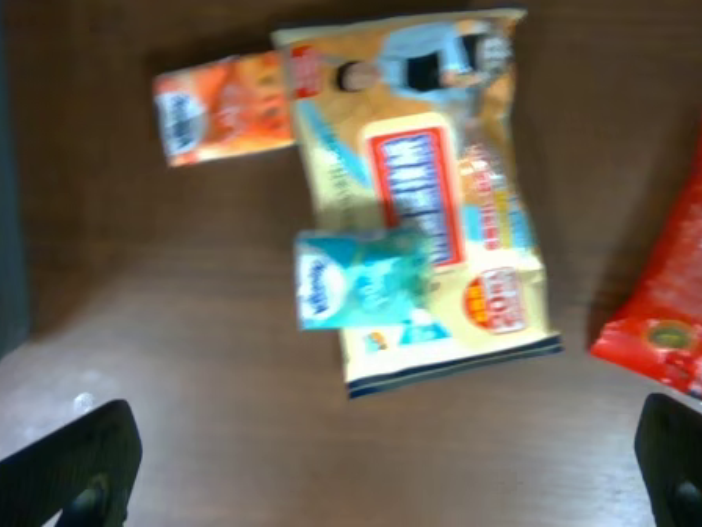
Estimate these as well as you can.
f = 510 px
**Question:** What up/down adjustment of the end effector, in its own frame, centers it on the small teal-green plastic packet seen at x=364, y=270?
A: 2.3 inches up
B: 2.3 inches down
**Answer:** B

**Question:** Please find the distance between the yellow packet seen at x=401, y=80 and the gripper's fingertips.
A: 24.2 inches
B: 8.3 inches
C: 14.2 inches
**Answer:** B

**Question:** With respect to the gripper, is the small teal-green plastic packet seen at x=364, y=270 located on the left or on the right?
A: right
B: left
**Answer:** B

